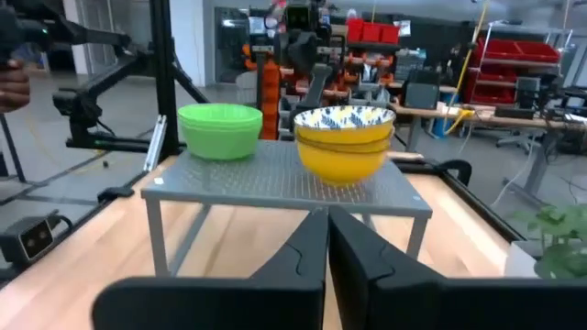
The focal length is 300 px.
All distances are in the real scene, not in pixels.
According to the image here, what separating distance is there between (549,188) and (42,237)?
3.78m

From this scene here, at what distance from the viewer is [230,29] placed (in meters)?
4.61

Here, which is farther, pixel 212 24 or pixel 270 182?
pixel 212 24

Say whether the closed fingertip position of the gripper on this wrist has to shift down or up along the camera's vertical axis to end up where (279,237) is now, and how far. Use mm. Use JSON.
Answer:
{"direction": "down", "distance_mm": 103}

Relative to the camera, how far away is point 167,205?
0.56m

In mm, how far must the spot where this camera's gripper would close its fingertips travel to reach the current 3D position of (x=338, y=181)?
257

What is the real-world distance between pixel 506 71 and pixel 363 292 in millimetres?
5350

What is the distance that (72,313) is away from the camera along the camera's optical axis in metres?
0.33

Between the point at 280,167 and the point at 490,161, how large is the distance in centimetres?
405.0

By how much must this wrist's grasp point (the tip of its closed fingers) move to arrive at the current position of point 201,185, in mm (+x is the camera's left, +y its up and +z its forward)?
(120, -5, 234)

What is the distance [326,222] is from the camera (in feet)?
0.29

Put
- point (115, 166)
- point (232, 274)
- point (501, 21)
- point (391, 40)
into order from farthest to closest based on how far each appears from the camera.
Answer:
1. point (501, 21)
2. point (115, 166)
3. point (391, 40)
4. point (232, 274)

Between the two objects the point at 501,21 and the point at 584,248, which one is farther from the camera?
the point at 501,21

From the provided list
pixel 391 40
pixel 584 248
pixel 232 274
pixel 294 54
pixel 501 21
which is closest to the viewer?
pixel 584 248

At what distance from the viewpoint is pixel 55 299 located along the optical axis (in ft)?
1.14

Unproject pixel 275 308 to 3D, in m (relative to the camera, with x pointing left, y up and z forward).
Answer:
(0.002, -0.017, 0.035)

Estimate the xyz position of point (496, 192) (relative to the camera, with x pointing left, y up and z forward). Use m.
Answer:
(-1.946, -0.263, 2.811)

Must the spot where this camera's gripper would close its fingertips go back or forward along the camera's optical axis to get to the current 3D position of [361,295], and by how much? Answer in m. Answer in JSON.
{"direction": "back", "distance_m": 0.044}

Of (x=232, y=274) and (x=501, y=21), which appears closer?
(x=232, y=274)

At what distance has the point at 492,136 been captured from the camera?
4567 millimetres

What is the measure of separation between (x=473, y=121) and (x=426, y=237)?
2176 mm

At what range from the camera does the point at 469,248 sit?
0.49 meters

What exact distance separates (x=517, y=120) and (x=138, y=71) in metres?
2.64

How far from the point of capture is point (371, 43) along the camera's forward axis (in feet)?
7.32

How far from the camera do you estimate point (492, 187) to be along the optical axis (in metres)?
2.92

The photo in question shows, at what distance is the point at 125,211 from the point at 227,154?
0.880 feet

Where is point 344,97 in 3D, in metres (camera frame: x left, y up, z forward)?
(-0.398, 0.548, 2.364)
